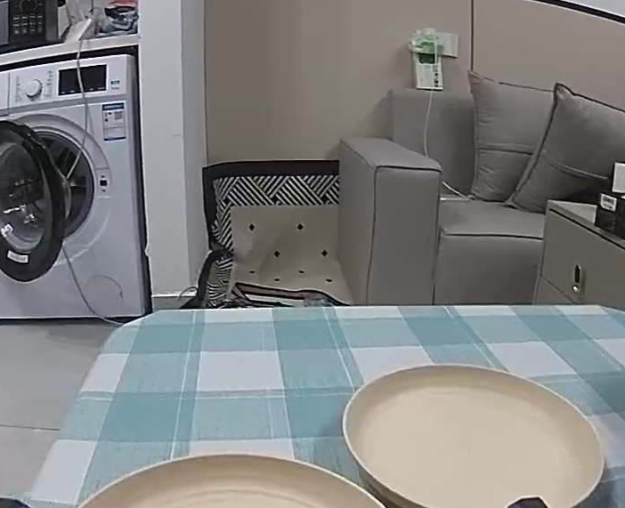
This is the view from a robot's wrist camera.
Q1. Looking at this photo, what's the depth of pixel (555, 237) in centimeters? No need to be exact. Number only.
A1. 120

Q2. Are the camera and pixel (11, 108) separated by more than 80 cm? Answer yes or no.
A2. Yes.

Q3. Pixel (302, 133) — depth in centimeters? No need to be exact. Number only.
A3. 212

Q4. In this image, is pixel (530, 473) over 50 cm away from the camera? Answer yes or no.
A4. No.

